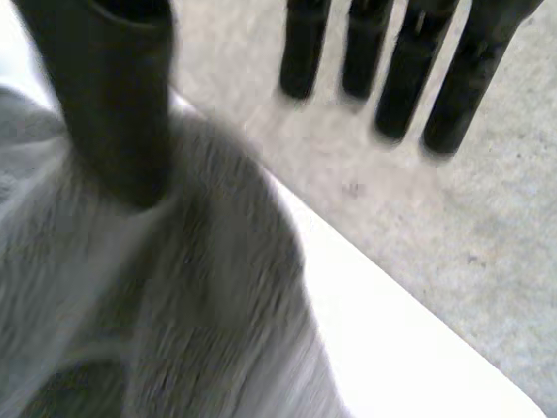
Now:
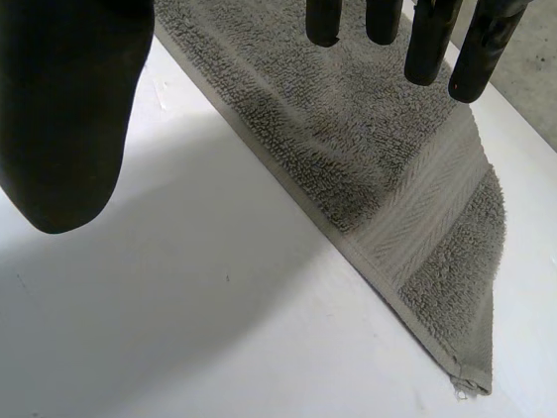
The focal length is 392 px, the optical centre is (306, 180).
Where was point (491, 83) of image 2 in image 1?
[315, 213]
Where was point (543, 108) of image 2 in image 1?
[367, 233]
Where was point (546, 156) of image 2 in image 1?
[377, 288]
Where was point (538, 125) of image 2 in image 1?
[367, 250]
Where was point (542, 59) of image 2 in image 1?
[356, 188]
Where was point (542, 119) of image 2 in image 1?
[369, 244]
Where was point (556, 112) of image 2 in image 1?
[379, 236]
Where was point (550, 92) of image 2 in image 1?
[370, 218]
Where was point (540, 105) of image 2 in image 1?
[364, 231]
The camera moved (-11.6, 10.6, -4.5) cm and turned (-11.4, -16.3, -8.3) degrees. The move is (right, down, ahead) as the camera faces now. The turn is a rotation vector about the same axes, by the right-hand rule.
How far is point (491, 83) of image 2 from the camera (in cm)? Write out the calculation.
Match in image 1: (315, 213)
Lens distortion: small
Corrected for the turn = (315, 213) rotated by (11.4, 16.3, 8.3) degrees = (431, 144)
Parallax in y = 144 − 83 = 61 px
Pixels from centre = 144 − 180 = -36 px
Depth = (focal length × move down − pixels from centre × move ahead) / parallax = (392 × 10.6 − (-36) × (-4.5)) / 61 = (4155.2 − 162) / 61 = 3993.2 / 61 = 65.5 cm
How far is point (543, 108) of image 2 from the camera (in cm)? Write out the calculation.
Match in image 1: (367, 233)
Lens distortion: small
Corrected for the turn = (367, 233) rotated by (11.4, 16.3, 8.3) degrees = (485, 173)
Parallax in y = 173 − 108 = 65 px
Pixels from centre = 173 − 180 = -7 px
Depth = (focal length × move down − pixels from centre × move ahead) / parallax = (392 × 10.6 − (-7) × (-4.5)) / 65 = (4155.2 − 31.5) / 65 = 4123.7 / 65 = 63.4 cm
